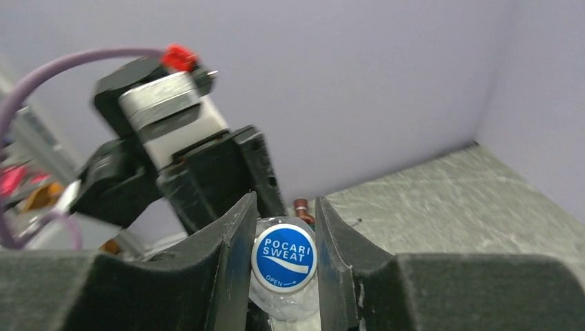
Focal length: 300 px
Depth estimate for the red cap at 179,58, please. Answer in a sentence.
The red cap at 179,58 sits 19.6cm from the camera.
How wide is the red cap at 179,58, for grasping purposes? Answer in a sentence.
The true width of the red cap at 179,58 is 2.0cm.
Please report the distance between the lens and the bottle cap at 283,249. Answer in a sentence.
The bottle cap at 283,249 lies at roughly 12.8cm from the camera.
